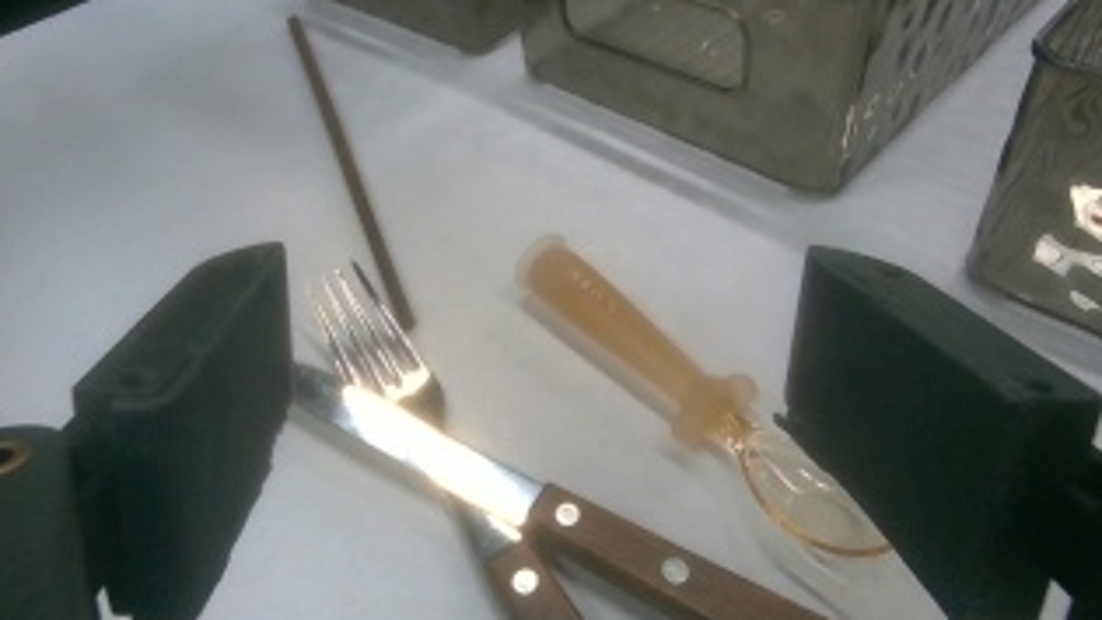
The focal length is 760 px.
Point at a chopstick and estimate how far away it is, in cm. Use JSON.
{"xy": [295, 22], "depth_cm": 42.5}
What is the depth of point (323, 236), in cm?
29.3
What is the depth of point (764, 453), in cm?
19.8
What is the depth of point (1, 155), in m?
0.382
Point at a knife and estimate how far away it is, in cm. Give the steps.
Position in the image: (659, 572)
Opposite edges: (573, 556), (598, 506)
Apparent size = sqrt((598 - 573)**2 + (556 - 506)**2) = 56 px
Real size ~ 1.3 cm
Depth = focal length * real size / apparent size = 760 * 1.3 / 56 = 17.6 cm
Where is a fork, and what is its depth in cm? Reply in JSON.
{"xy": [372, 352], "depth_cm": 24.7}
